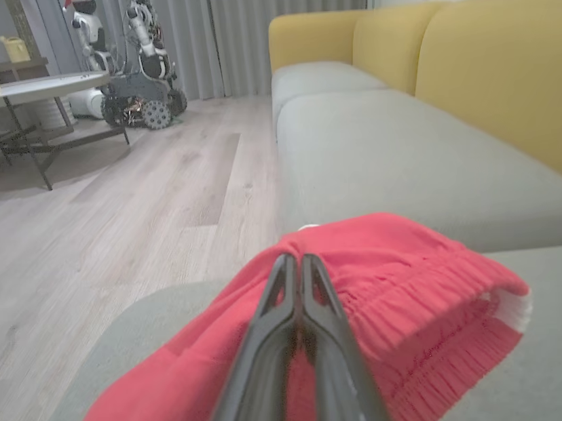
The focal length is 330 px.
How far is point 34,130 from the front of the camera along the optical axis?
2619 millimetres

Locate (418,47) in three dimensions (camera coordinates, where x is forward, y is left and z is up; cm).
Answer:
(143.7, -58.8, 69.7)

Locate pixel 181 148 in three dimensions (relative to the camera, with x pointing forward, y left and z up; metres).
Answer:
(2.112, 0.611, 0.377)

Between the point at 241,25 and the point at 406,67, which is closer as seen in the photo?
the point at 406,67

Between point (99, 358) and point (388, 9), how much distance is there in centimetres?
214.2

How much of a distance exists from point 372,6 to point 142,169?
2.51m

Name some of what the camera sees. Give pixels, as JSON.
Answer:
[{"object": "red garment", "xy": [419, 281]}]

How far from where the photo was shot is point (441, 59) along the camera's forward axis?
4.016 ft

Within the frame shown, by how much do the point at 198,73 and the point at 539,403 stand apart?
3667 millimetres

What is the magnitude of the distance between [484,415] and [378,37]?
2056 millimetres

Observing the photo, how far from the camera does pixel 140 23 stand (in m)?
2.37

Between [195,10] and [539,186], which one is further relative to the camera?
[195,10]

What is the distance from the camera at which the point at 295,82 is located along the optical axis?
5.802 feet

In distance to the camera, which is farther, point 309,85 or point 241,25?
point 241,25

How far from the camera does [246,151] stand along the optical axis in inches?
77.75

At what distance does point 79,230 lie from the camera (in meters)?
1.31

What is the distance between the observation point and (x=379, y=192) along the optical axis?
1.997 feet

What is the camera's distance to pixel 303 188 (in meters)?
0.71
